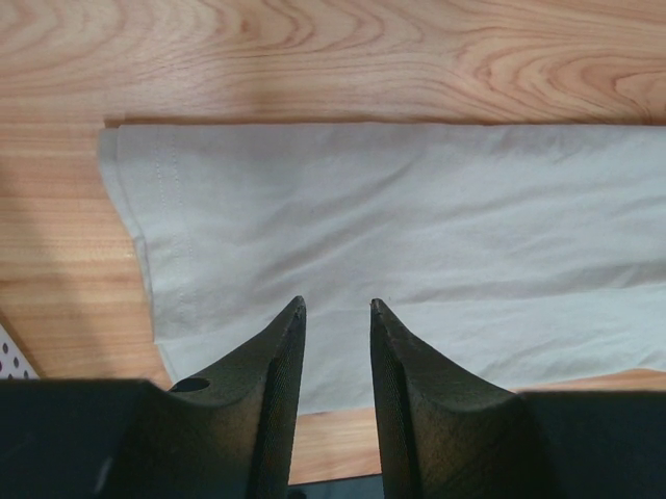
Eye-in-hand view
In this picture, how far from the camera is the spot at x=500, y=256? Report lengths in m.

0.256 m

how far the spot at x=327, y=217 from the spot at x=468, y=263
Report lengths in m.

0.099 m

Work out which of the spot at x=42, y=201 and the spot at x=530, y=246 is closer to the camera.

the spot at x=42, y=201

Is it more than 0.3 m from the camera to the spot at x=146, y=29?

no

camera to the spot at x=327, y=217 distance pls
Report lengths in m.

0.215 m

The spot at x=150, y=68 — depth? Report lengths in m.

0.160 m

